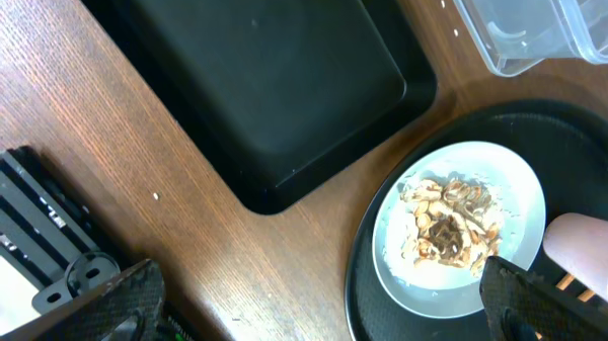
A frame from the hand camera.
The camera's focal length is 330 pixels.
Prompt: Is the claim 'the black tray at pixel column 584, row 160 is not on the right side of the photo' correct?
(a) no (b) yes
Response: a

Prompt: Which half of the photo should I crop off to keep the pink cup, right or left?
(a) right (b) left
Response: b

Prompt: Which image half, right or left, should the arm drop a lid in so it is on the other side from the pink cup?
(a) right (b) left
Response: b

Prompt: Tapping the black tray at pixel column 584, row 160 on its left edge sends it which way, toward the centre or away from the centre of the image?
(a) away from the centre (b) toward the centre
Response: a

